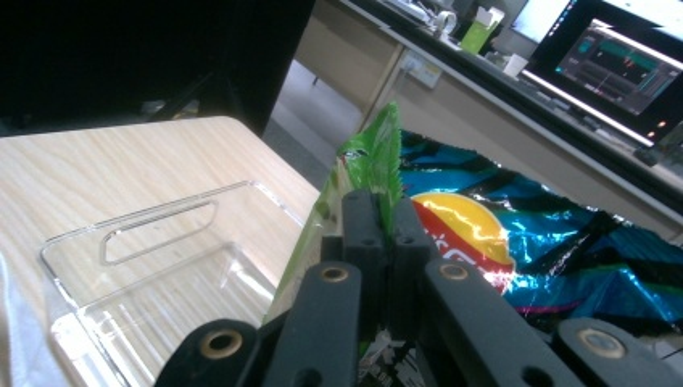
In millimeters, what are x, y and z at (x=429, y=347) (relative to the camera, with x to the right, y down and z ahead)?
(18, 31, 70)

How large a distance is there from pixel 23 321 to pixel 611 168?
0.97m

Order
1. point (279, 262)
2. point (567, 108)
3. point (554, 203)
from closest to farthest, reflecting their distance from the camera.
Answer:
1. point (554, 203)
2. point (279, 262)
3. point (567, 108)

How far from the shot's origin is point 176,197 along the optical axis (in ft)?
1.15

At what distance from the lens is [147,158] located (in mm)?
375

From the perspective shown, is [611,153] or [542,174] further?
[542,174]

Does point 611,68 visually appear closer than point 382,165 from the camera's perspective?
No

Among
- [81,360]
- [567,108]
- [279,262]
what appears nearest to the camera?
[81,360]

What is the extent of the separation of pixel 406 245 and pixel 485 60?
1.75 metres

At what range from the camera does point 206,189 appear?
37.6 cm

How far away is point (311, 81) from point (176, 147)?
2.22 meters

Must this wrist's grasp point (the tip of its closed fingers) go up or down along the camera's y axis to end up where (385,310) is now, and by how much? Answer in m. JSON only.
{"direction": "down", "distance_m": 0.020}

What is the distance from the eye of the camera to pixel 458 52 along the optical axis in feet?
2.98

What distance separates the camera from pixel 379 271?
7.7 cm

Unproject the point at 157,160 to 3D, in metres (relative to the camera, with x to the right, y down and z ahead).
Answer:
(-0.200, -0.037, 0.378)

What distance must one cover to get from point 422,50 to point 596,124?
3.261 ft

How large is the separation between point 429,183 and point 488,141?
4.359 feet

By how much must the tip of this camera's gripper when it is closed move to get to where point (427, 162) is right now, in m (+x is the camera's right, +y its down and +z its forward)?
(0.034, -0.022, 0.061)

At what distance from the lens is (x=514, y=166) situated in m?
1.33

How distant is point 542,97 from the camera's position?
1412 mm

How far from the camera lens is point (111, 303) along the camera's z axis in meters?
0.25

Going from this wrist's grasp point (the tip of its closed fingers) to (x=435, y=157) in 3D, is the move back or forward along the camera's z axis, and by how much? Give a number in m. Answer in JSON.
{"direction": "forward", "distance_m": 0.062}

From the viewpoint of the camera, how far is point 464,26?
1.68m

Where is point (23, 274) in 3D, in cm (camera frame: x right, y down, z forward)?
(-21.8, 5.5, 23.9)

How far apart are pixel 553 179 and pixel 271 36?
1.13 meters

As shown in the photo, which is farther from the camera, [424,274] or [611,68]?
[611,68]

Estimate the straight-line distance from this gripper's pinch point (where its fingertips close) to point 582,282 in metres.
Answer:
0.08
